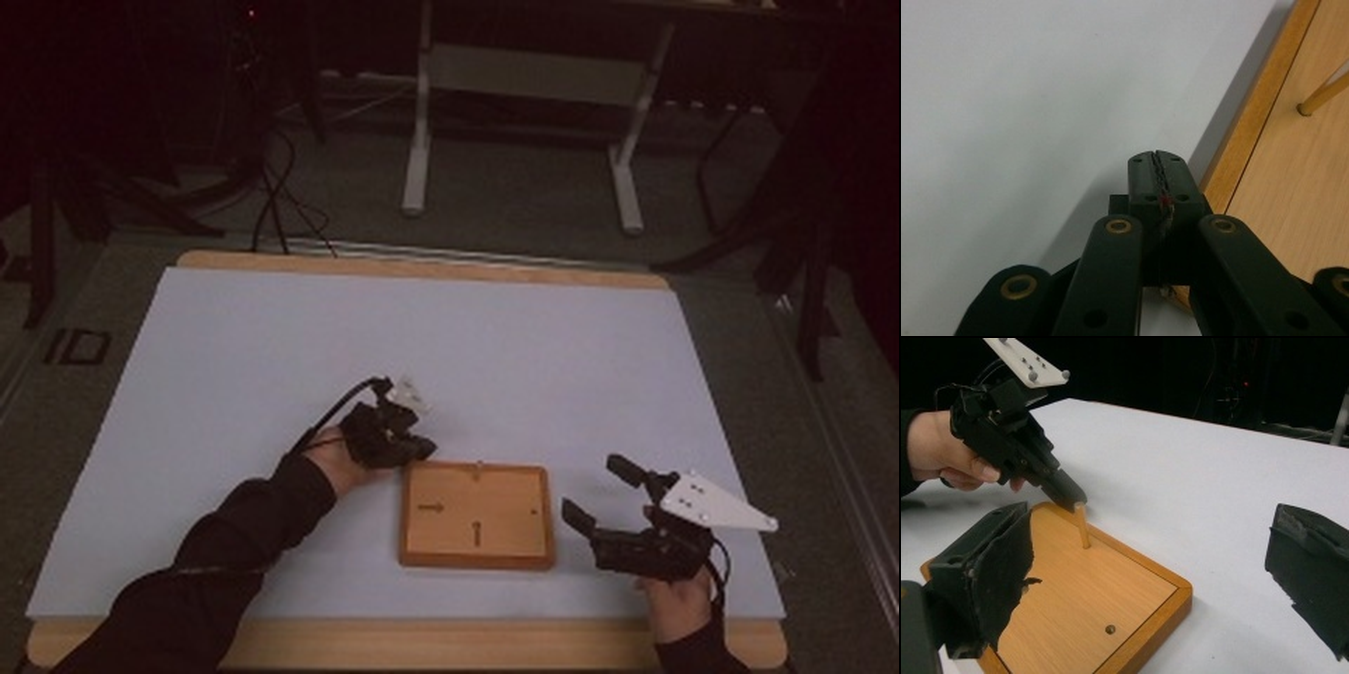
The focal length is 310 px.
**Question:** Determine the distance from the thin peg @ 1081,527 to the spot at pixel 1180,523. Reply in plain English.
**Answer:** The thin peg @ 1081,527 and the spot at pixel 1180,523 are 10.1 centimeters apart.

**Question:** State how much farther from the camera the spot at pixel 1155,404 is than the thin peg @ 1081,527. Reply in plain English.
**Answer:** From the camera, the spot at pixel 1155,404 is more distant than the thin peg @ 1081,527 by 151.6 centimeters.

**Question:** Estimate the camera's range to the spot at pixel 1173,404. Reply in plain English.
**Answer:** The spot at pixel 1173,404 has a depth from the camera of 171.3 centimeters.

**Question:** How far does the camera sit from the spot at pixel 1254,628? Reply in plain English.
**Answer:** The distance from the camera to the spot at pixel 1254,628 is 19.0 centimeters.

